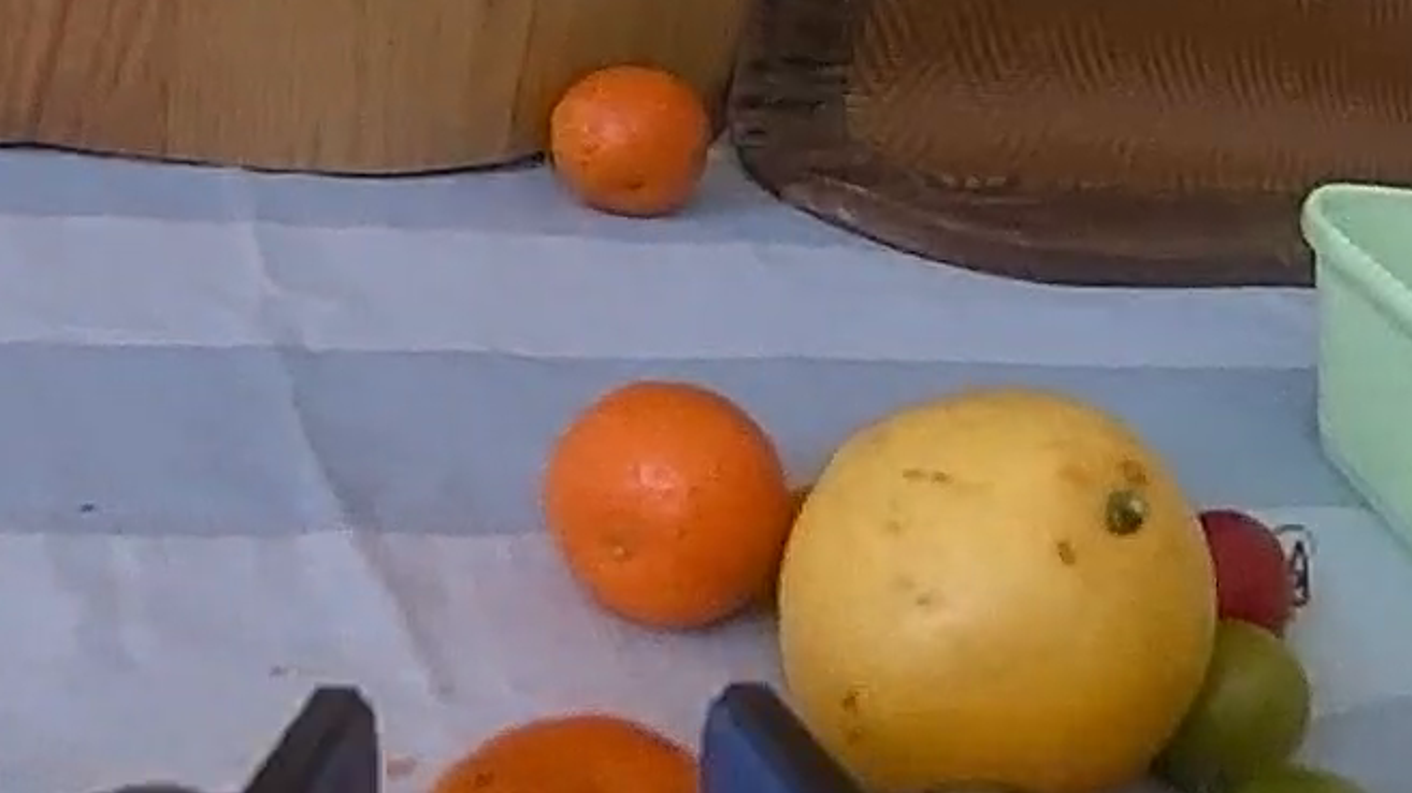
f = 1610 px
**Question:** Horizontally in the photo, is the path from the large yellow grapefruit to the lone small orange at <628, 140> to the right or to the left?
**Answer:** left

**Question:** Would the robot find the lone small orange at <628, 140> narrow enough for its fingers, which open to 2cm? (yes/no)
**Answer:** no

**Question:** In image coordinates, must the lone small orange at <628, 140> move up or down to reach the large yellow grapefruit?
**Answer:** down

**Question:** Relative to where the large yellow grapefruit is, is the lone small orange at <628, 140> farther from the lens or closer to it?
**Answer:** farther

